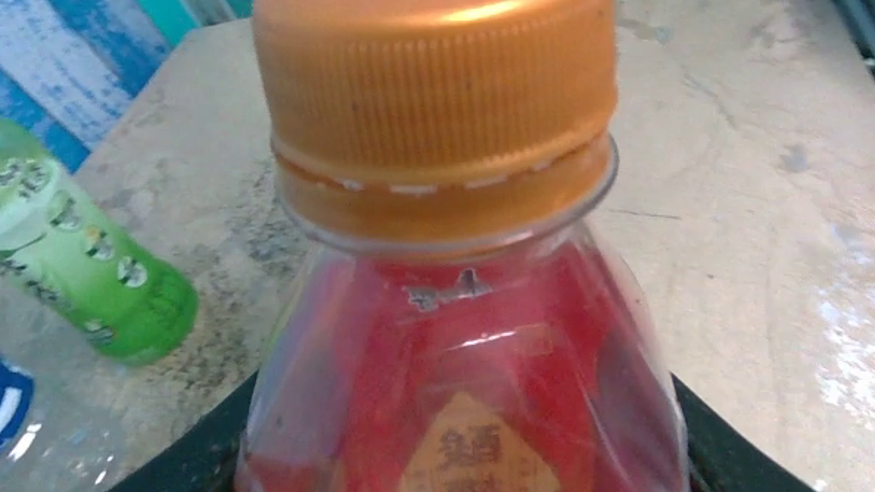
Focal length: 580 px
- sideways move needed to align with the small red plastic bottle at x=488, y=162?
- Right: 0.2 cm.
- In the gripper's frame of reference, is the small red plastic bottle at x=488, y=162 up or down from the jaws' axis, and how much?
a. down: 5.4 cm
b. up: 5.4 cm
- b.
- Compute the distance along the gripper's forward axis from the finger tips to the green bottle at x=56, y=243.
a. 18.4 cm
b. 36.6 cm
c. 13.1 cm
d. 26.0 cm
- a.
- What lateral correction lines the TCP up with the green bottle at x=56, y=243?
a. left: 21.9 cm
b. right: 21.9 cm
- a.
- Where does the orange cap sit relative to the end effector, in its frame, along all three axes?
a. left: 0.0 cm, down: 6.3 cm, back: 3.3 cm
b. left: 0.0 cm, up: 6.3 cm, back: 3.3 cm
- b.
